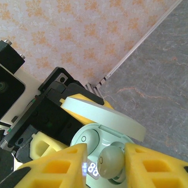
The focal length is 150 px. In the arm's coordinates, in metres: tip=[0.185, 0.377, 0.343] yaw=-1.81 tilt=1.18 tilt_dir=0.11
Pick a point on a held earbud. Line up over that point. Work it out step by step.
Held earbud: pixel (110, 161)
Going straight down, the gripper lands at: (106, 150)
Error right in the picture ≈ 0.005 m
Error up in the picture ≈ -0.008 m
Picture right, in the arm's axes = (cos(yaw), sin(yaw)) = (cos(-1.81), sin(-1.81)) = (-0.237, -0.972)
Picture up, in the arm's axes = (-sin(yaw), cos(yaw)) = (0.972, -0.237)
Move = error right × picture right + error up × picture up = 0.005 × (-0.237, -0.972) + (-0.008) × (0.972, -0.237) = (-0.009, -0.003) m
New position = tip + move = (0.185, 0.377) + (-0.009, -0.003) = (0.176, 0.374) m
Length of the move = √((-0.009)² + (-0.003)²) = 0.009 m
Lined up already (within 0.02 m)? 0.009 < 0.02, so yes
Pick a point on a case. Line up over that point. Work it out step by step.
Case: pixel (112, 135)
Going straight down, the gripper lands at: (106, 150)
Error right in the picture ≈ -0.002 m
Error up in the picture ≈ 0.012 m
Picture right, in the arm's axes = (cos(yaw), sin(yaw)) = (cos(-1.81), sin(-1.81)) = (-0.237, -0.972)
Picture up, in the arm's axes = (-sin(yaw), cos(yaw)) = (0.972, -0.237)
Move = error right × picture right + error up × picture up = -0.002 × (-0.237, -0.972) + 0.012 × (0.972, -0.237) = (0.012, -0.001) m
New position = tip + move = (0.185, 0.377) + (0.012, -0.001) = (0.197, 0.376) m
Length of the move = √(0.012² + (-0.001)²) = 0.012 m
Lined up already (within 0.02 m)? 0.012 < 0.02, so yes
